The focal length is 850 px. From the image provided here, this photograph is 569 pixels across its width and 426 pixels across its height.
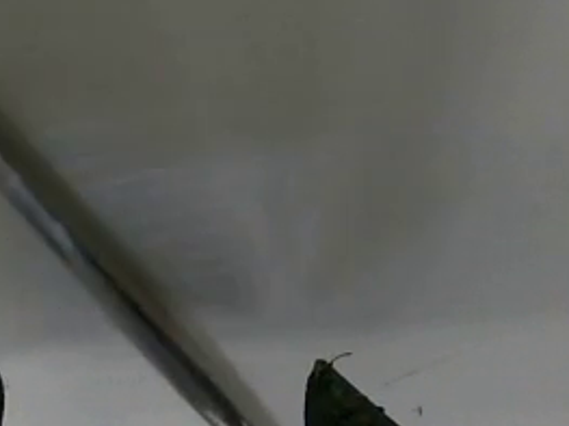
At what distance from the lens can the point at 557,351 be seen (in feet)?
0.578

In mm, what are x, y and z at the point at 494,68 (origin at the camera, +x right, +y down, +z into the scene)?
(29, -20, 124)

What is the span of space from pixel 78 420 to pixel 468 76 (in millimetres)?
106

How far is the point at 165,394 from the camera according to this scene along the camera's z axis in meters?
0.171

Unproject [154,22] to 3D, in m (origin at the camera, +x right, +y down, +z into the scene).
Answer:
(-0.017, -0.025, 0.111)

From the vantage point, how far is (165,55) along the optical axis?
11.5 cm

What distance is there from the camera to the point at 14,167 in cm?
12.4

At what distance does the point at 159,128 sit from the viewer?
123 millimetres

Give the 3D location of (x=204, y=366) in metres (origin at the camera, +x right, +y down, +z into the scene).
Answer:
(-0.016, 0.030, 0.166)

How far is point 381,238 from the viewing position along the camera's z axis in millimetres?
146

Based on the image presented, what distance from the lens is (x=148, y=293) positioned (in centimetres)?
14.8

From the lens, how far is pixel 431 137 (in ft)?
0.431

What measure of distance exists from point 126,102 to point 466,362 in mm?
93

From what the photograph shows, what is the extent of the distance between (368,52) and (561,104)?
0.031m

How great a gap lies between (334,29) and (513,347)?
0.282 feet

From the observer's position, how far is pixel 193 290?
150 millimetres

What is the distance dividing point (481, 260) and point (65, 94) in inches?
3.08

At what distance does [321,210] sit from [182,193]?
2.3 centimetres
